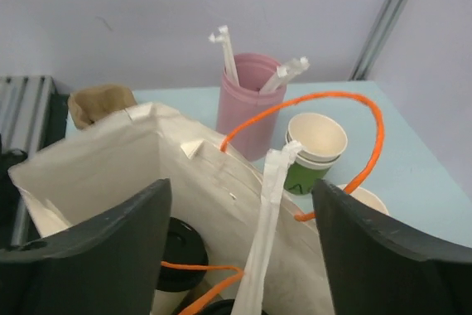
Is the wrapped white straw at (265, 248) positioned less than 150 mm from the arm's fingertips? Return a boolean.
true
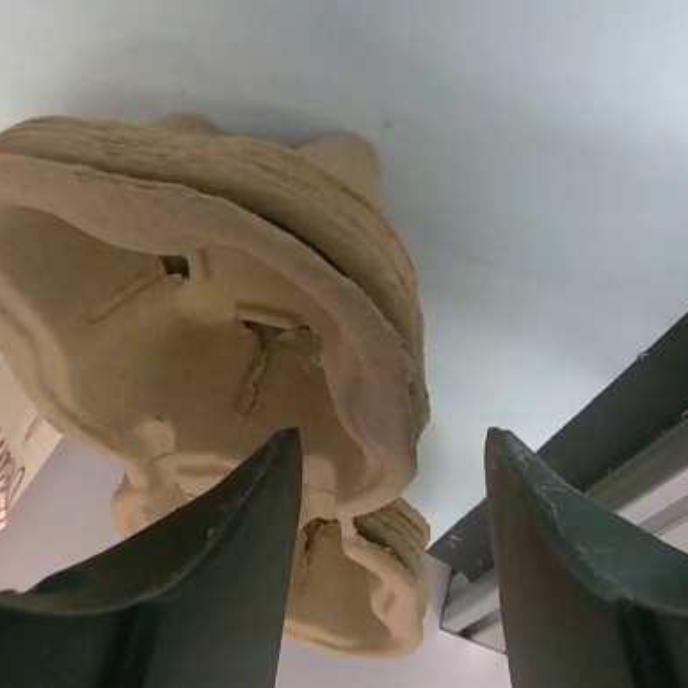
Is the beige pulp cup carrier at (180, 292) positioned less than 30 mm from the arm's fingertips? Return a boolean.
false
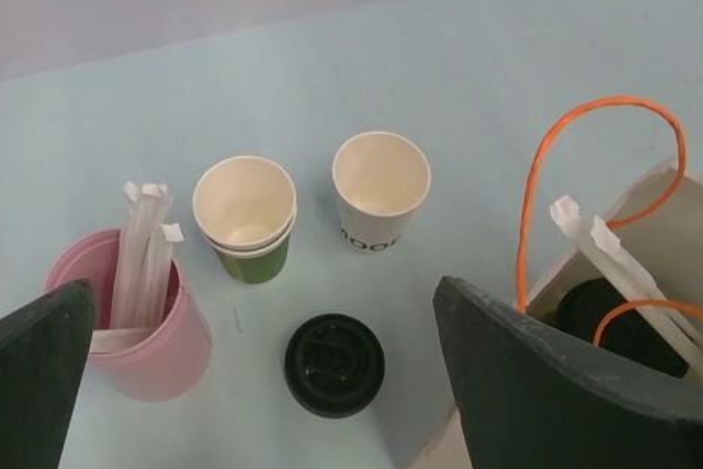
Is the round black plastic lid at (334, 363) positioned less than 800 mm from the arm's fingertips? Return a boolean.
true
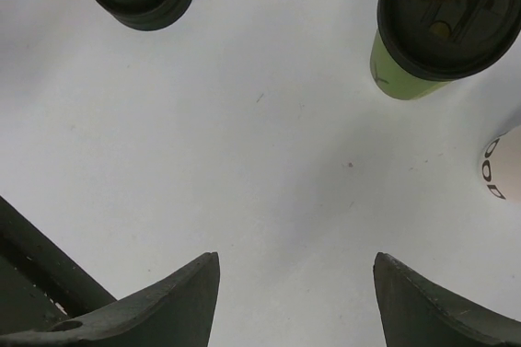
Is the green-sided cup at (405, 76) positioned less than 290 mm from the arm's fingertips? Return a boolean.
true
